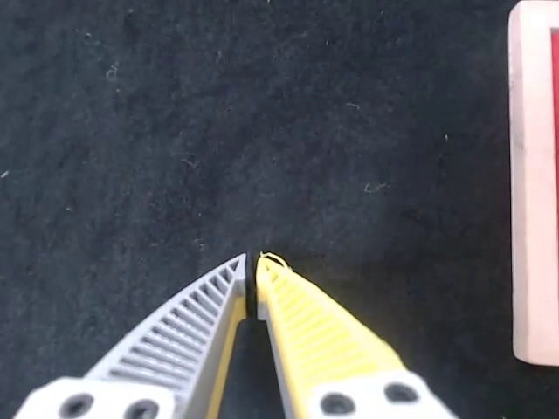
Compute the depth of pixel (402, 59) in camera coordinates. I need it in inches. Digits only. 5.7
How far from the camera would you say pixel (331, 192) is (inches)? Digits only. 5.6
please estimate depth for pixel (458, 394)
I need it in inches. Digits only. 5.2
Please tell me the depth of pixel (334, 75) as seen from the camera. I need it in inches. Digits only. 5.8
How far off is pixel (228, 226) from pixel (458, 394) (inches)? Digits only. 3.7
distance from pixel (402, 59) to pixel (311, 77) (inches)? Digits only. 1.3
